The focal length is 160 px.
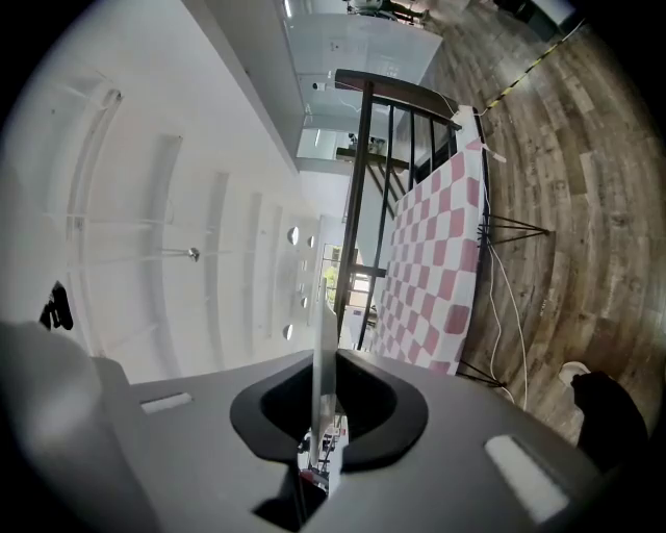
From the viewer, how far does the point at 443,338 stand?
37.0 centimetres

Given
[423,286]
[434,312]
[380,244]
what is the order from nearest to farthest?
[434,312] < [423,286] < [380,244]

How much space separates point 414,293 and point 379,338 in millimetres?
423

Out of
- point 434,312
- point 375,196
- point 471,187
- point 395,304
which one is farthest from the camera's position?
point 375,196

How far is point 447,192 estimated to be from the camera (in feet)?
1.357

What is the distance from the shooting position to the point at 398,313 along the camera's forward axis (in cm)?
69.1

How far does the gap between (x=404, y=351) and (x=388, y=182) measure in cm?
103.4

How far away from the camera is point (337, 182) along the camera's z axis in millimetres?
3574

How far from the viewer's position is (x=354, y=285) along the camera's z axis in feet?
21.606

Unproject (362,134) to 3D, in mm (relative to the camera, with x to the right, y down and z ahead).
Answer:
(200, -959, 903)

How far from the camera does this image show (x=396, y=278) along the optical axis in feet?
2.511

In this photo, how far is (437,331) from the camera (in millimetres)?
400

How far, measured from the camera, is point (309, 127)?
319.3cm

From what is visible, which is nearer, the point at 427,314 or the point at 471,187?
the point at 471,187

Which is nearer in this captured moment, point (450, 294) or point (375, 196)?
point (450, 294)

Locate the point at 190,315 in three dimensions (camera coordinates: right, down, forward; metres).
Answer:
(-2.754, 0.883, 2.333)

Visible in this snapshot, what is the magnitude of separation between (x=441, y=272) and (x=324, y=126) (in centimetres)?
464.5

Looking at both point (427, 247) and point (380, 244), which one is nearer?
point (427, 247)

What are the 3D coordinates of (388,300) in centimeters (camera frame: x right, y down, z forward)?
(29.7, 16.6, 82.7)

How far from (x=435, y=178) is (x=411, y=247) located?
29.8 centimetres

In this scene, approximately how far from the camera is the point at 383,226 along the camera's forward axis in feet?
3.298

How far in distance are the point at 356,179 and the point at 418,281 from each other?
0.770 m

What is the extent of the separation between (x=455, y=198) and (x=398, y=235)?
0.440m
